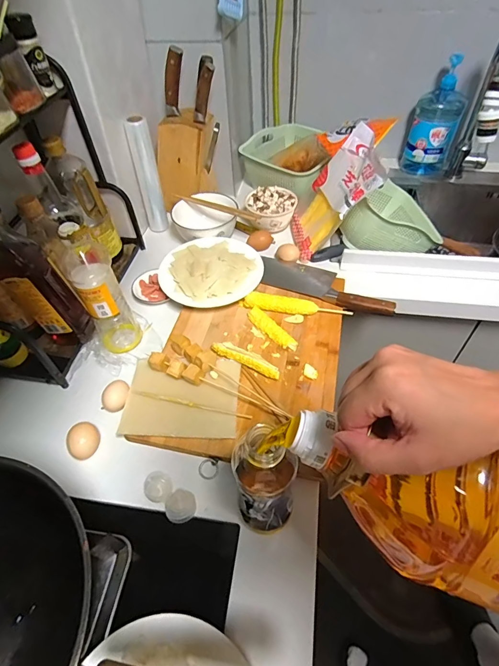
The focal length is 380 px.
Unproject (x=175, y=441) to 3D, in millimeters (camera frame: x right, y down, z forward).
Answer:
(-110, 161, 557)

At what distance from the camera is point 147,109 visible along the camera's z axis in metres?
0.844

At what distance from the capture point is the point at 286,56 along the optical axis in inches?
38.01

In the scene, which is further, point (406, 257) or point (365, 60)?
point (365, 60)

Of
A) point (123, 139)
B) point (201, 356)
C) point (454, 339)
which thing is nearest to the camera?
point (201, 356)

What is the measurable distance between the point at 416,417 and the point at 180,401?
0.431m

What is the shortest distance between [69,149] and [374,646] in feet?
4.433

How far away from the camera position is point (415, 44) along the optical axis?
1013 mm

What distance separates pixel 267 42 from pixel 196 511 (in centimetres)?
107.1

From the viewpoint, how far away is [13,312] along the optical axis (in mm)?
638

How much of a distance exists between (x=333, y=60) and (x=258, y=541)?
1.337 metres

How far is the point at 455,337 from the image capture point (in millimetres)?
858

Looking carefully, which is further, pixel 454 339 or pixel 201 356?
pixel 454 339

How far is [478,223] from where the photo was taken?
1122 mm

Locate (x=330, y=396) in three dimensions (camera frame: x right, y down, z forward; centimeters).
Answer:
(13.0, 10.1, 60.5)

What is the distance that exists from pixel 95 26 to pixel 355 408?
0.737 meters

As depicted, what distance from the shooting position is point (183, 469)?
55.2cm

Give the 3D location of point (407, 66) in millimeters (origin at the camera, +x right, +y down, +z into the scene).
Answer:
(464, -783, 1106)

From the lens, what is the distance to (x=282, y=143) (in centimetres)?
106.1

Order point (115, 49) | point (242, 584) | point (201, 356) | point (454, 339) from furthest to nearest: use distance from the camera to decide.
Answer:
point (454, 339)
point (115, 49)
point (201, 356)
point (242, 584)

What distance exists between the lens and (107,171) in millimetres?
748

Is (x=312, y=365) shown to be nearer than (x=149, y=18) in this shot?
Yes

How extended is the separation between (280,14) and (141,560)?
1.165 meters
